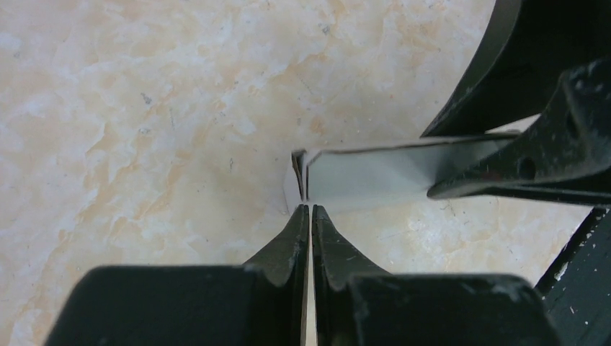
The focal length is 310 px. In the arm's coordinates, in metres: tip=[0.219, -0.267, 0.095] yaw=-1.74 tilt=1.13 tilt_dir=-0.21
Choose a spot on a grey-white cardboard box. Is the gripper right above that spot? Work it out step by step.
Grey-white cardboard box: pixel (344, 176)
Going straight down, the gripper lands at: (300, 227)
Offset right in the image ≈ 0.016 m
Offset up in the image ≈ 0.018 m
Image right, in the arm's axes = (cos(yaw), sin(yaw)) = (cos(-1.74), sin(-1.74)) = (-0.168, -0.986)
Image up, in the arm's axes = (-sin(yaw), cos(yaw)) = (0.986, -0.168)
Move = offset right * image right + offset up * image up = 0.016 * (-0.168, -0.986) + 0.018 * (0.986, -0.168) = (0.015, -0.019) m
Goal = tip + move = (0.219, -0.267) + (0.015, -0.019) = (0.234, -0.286) m
Distance to move = sqrt(0.015^2 + (-0.019)^2) = 0.024 m
Lined up (within 0.02 m)? 0.024 >= 0.02, so no
